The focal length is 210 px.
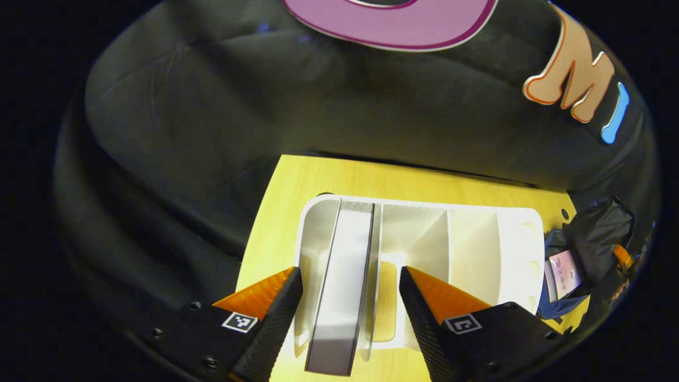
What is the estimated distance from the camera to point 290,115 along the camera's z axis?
0.345 m

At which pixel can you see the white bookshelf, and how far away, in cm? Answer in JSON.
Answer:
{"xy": [520, 255], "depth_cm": 18.4}

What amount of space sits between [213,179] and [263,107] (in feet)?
0.742

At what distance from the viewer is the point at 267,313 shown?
0.080 meters

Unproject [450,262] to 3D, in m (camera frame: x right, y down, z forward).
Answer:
(0.124, 0.094, 0.195)

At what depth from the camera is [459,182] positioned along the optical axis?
47.8 cm

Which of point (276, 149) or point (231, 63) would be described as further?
point (276, 149)

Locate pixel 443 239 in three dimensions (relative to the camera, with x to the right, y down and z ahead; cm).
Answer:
(12.6, 6.8, 22.0)

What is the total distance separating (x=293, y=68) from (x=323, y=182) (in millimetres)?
281

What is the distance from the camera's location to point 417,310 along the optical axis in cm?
8.9

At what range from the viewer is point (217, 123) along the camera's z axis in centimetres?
32.3

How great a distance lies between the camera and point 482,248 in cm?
23.7

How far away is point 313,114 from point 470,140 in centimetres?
30.4

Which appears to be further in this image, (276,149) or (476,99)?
(276,149)

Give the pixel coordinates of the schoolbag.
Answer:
(591, 242)

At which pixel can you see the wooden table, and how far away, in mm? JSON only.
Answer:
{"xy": [303, 178], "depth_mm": 458}

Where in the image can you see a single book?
(343, 287)

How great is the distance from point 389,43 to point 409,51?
30mm

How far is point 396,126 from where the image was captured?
0.339 meters

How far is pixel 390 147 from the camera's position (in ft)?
1.343

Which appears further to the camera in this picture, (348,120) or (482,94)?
(348,120)
